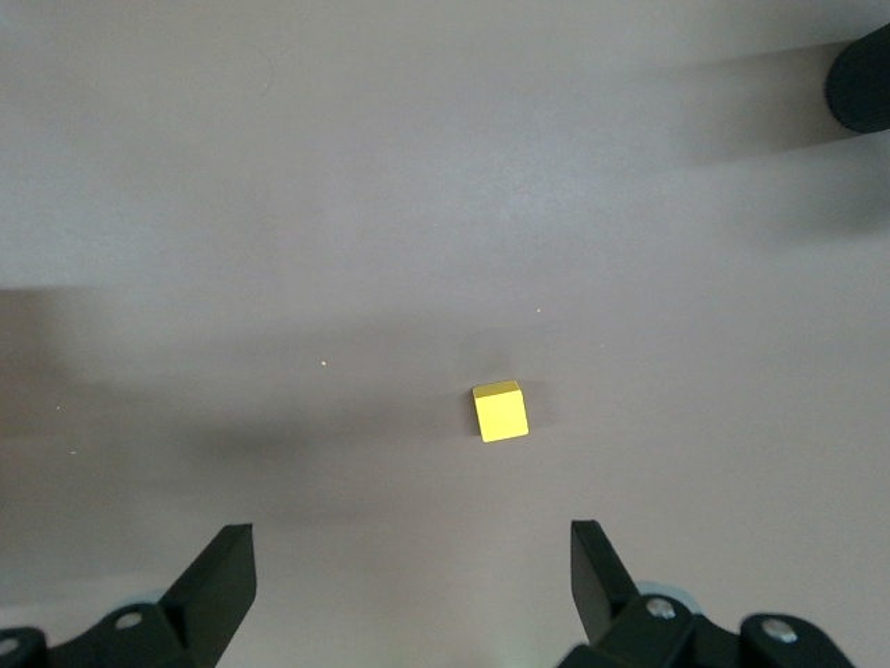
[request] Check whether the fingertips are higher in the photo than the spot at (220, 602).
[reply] Yep
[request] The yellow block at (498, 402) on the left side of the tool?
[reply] Nope
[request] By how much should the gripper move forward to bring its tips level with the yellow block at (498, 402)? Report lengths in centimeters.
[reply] 39.6 cm
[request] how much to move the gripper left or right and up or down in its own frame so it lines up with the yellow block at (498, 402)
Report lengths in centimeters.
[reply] 6.7 cm right and 5.6 cm down
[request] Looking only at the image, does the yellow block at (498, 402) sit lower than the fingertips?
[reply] Nope
